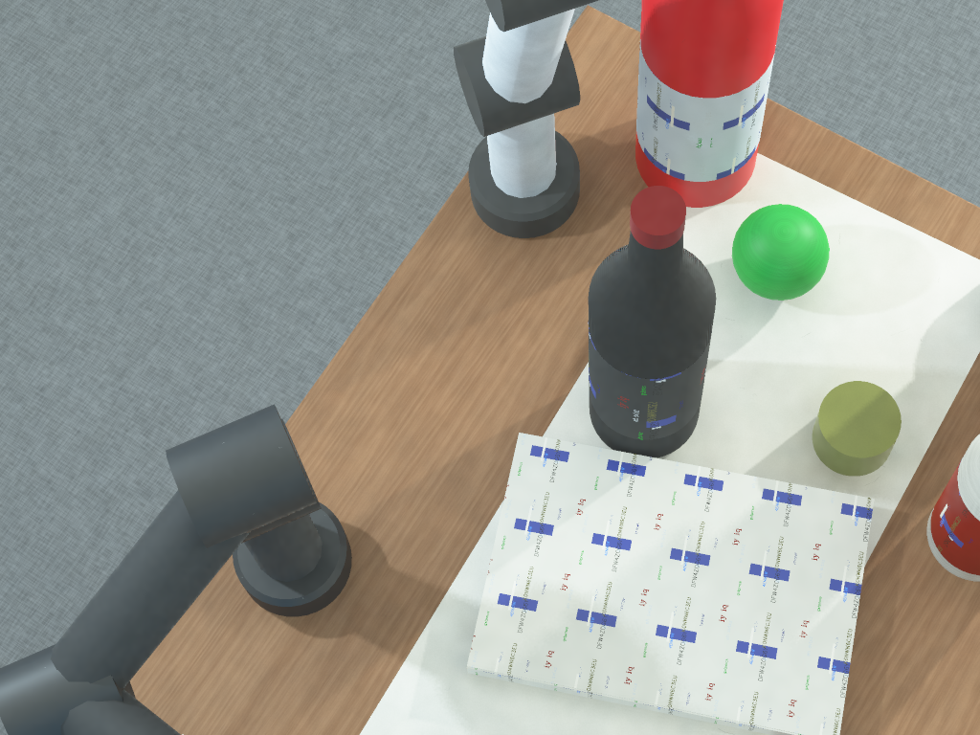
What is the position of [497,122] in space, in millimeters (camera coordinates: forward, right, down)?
(1154, 5, -156)

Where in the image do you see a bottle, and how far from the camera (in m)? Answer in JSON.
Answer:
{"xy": [650, 332], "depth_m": 1.053}

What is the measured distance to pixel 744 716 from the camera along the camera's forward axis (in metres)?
1.154

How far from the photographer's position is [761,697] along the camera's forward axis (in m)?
1.158

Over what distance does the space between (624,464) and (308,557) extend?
0.729ft

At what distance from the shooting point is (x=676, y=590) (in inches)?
46.72

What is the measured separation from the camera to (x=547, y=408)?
1257 mm

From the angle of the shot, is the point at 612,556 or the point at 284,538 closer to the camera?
the point at 284,538

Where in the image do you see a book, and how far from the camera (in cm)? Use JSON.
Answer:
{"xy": [674, 588], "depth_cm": 118.7}

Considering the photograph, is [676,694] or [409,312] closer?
[676,694]

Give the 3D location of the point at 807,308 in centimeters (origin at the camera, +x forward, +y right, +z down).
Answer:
(127.4, 22.3, -4.1)

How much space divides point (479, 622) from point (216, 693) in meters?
0.180

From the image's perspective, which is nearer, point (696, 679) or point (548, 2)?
point (548, 2)

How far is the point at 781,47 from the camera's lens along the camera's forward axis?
208.9 cm

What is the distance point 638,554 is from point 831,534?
0.127 m

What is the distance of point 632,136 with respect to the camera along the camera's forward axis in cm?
133.3

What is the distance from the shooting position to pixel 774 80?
2.073 metres

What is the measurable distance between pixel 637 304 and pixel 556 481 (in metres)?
0.215

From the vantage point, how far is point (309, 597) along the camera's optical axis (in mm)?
1181
